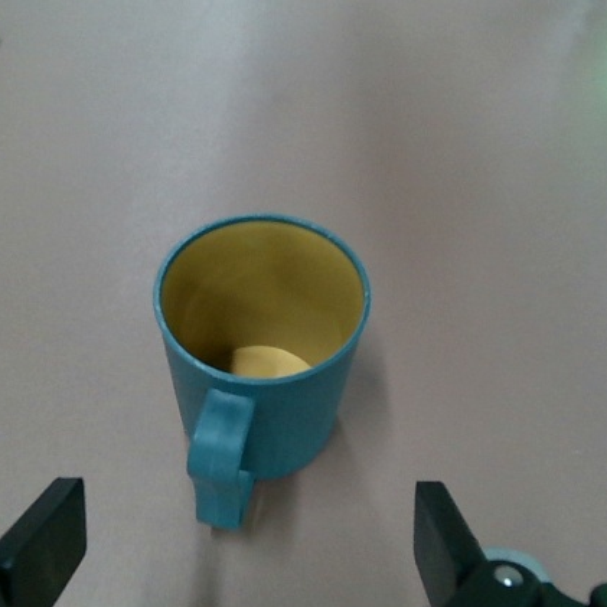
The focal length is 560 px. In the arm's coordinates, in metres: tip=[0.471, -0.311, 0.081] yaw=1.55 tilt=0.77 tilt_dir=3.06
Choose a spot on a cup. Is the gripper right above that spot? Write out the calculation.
Cup: at (261, 294)
Going straight down, the gripper lands at: (252, 563)
Offset right in the image ≈ 0.002 m
Offset up in the image ≈ 0.103 m
Image right, in the arm's axes = (cos(yaw), sin(yaw)) = (cos(1.55), sin(1.55)) = (0.021, 1.000)
Image up, in the arm's axes = (-sin(yaw), cos(yaw)) = (-1.000, 0.021)
Move = offset right * image right + offset up * image up = 0.002 * (0.021, 1.000) + 0.103 * (-1.000, 0.021) = (-0.103, 0.004) m
Target = tip + move = (0.471, -0.311) + (-0.103, 0.004) = (0.368, -0.307) m
Distance to move = sqrt((-0.103)^2 + 0.004^2) = 0.103 m
Lined up (within 0.02 m)? 0.103 >= 0.02, so no
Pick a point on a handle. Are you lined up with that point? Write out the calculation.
Handle: at (222, 483)
Going straight down, the gripper lands at: (252, 563)
Offset right in the image ≈ -0.009 m
Offset up in the image ≈ 0.010 m
Image right, in the arm's axes = (cos(yaw), sin(yaw)) = (cos(1.55), sin(1.55)) = (0.021, 1.000)
Image up, in the arm's axes = (-sin(yaw), cos(yaw)) = (-1.000, 0.021)
Move = offset right * image right + offset up * image up = -0.009 * (0.021, 1.000) + 0.010 * (-1.000, 0.021) = (-0.010, -0.009) m
Target = tip + move = (0.471, -0.311) + (-0.010, -0.009) = (0.461, -0.320) m
Distance to move = sqrt((-0.010)^2 + (-0.009)^2) = 0.013 m
Lined up (within 0.02 m)? 0.013 < 0.02, so yes
